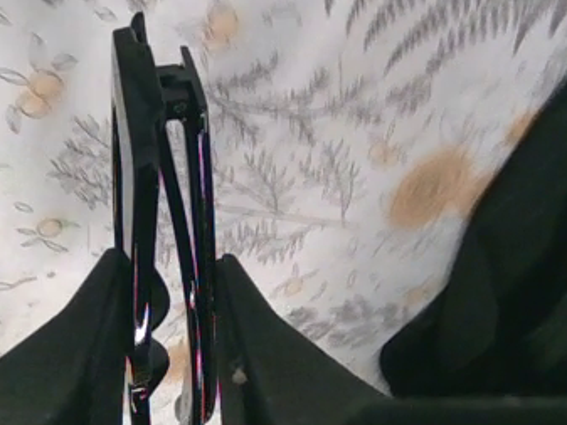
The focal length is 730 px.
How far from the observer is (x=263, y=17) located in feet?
0.79

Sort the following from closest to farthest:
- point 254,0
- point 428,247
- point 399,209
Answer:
1. point 254,0
2. point 399,209
3. point 428,247

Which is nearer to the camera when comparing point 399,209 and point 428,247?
point 399,209

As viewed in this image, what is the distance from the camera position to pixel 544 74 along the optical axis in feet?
1.10

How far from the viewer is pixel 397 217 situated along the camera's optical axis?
35.2cm

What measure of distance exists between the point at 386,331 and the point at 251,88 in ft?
0.67

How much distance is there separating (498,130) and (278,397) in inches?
11.44

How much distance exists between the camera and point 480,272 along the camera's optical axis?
398mm

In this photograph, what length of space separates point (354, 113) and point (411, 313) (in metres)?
0.16

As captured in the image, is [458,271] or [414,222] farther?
[458,271]

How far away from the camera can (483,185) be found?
370 mm

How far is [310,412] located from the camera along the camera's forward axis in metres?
0.07

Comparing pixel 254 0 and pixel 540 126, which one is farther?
pixel 540 126

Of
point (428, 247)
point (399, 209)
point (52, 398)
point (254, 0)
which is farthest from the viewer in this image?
point (428, 247)

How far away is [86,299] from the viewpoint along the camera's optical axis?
0.372 feet

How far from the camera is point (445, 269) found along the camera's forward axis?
0.40m

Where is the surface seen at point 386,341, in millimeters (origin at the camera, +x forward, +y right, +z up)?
(423, 56, -72)

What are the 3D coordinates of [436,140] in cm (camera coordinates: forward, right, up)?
(32.9, 6.6, 3.2)

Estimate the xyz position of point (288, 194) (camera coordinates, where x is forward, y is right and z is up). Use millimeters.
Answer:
(303, 1, 8)

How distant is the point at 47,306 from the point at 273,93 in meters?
0.12

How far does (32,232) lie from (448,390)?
0.900ft

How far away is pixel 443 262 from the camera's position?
39.8 cm

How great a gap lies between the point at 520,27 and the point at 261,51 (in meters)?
0.12
